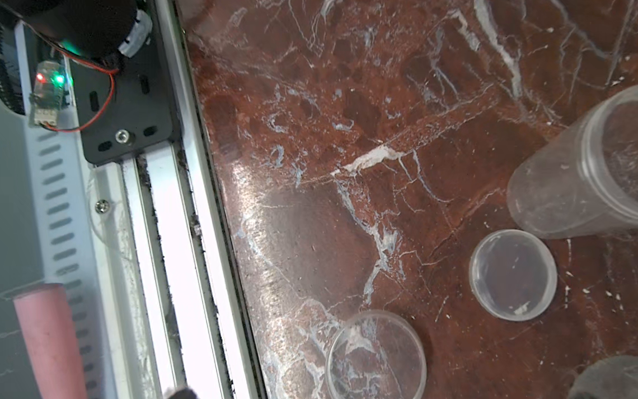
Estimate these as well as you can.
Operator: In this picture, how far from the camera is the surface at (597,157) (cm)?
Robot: 13.9
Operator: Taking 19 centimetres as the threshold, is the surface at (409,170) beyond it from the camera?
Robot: Yep.
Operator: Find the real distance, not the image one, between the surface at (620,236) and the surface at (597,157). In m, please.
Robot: 0.134
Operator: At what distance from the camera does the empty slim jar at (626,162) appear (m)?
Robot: 0.137
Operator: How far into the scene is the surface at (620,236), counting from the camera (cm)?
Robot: 22.9
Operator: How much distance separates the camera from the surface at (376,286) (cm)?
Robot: 26.0
